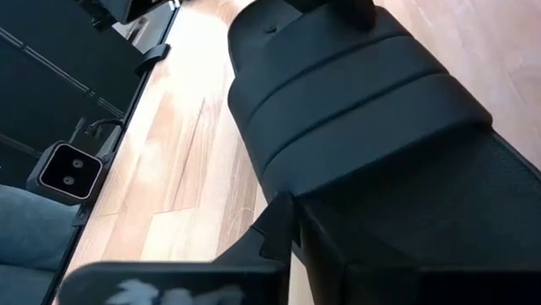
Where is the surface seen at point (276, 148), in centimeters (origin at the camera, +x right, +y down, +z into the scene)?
(0.2, -0.1, 10.8)

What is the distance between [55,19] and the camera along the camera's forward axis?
2.019 meters

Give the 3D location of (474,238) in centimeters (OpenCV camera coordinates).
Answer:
(6.2, 2.6, 8.6)

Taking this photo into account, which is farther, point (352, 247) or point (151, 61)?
point (151, 61)

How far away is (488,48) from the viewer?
0.154 metres

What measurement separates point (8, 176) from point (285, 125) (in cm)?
241.9

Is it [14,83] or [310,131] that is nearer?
[310,131]

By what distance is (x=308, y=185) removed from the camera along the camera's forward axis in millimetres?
98

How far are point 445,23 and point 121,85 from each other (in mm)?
2667

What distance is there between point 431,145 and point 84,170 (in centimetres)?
28.7

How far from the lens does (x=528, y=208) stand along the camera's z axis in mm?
86

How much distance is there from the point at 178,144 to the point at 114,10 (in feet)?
0.410

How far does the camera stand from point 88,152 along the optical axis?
28.3cm

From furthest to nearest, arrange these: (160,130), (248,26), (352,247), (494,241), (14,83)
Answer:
(14,83) > (160,130) > (248,26) > (494,241) > (352,247)

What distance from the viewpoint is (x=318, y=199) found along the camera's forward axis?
96 mm

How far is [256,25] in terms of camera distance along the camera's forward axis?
14.1 centimetres

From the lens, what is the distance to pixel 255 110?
0.390ft

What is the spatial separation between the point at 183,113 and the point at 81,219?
5.50 inches

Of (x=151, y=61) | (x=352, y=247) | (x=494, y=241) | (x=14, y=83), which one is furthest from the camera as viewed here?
(x=14, y=83)

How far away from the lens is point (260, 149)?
0.114m

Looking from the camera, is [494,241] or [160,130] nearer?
[494,241]

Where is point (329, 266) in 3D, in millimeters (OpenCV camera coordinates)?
(14, 28, 69)

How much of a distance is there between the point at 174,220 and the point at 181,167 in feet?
0.152
